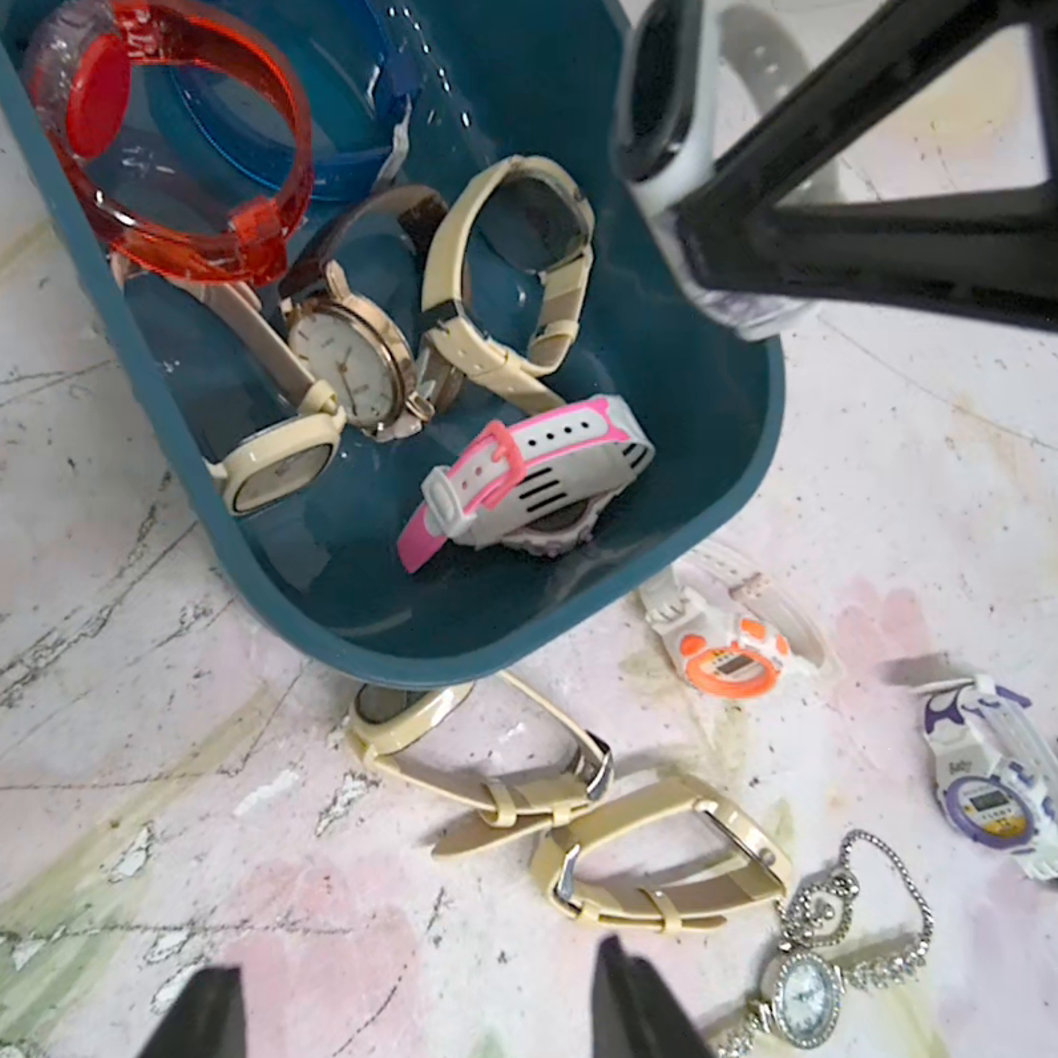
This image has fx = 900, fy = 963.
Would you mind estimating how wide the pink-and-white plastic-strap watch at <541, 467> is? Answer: Approximately 3.1 centimetres.
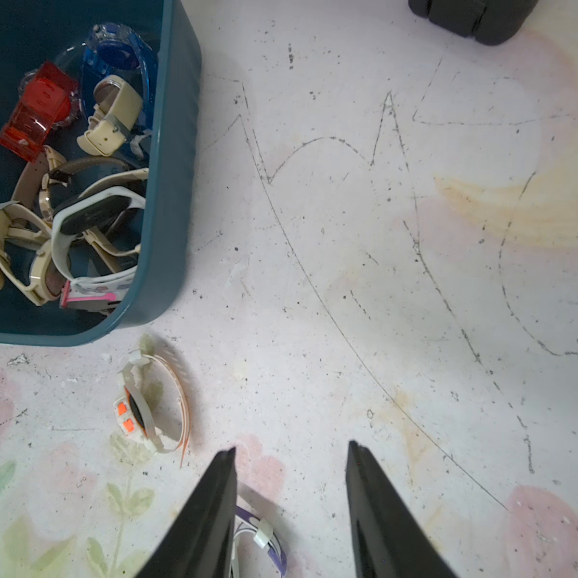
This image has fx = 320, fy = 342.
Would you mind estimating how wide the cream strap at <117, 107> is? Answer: Approximately 2.7 centimetres.
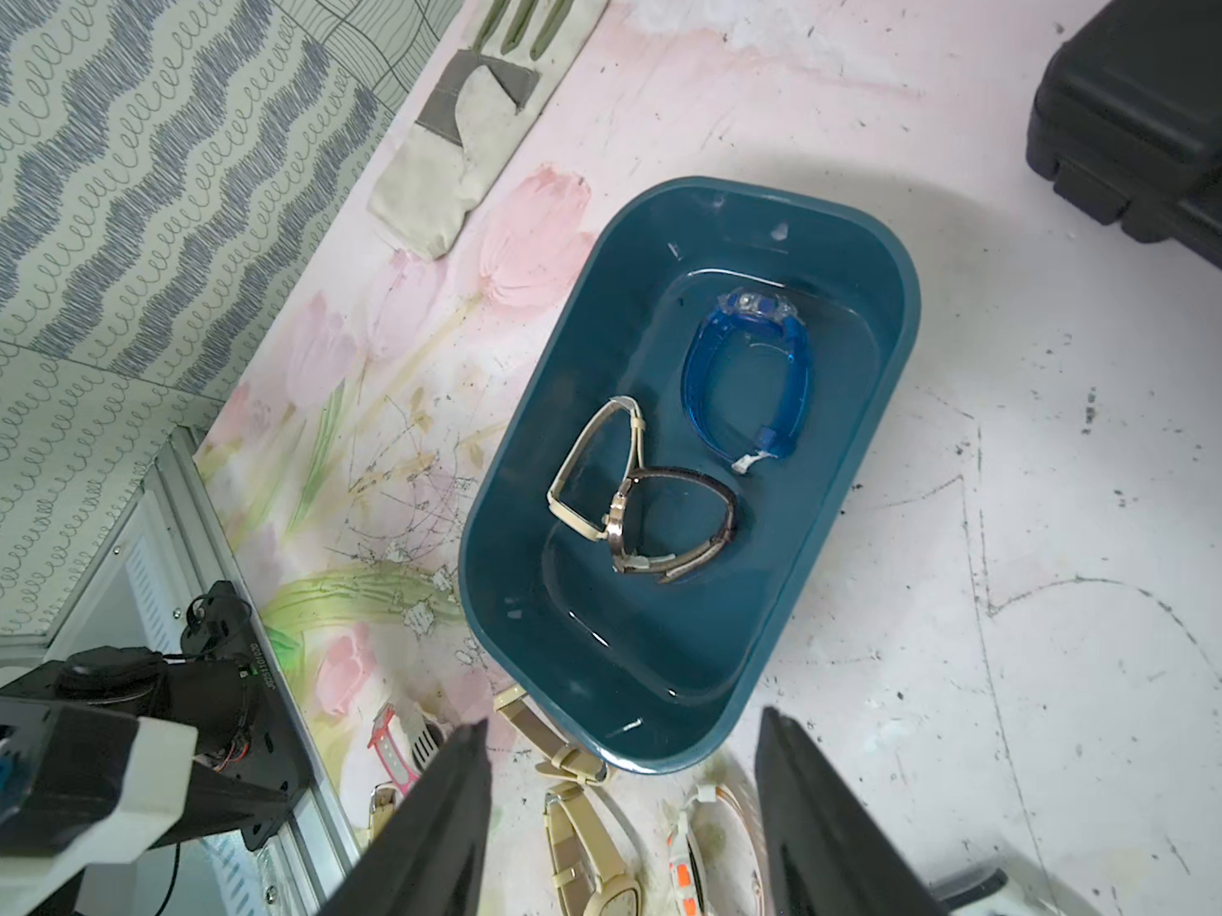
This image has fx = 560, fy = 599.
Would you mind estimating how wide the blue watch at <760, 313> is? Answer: Approximately 6.8 centimetres.
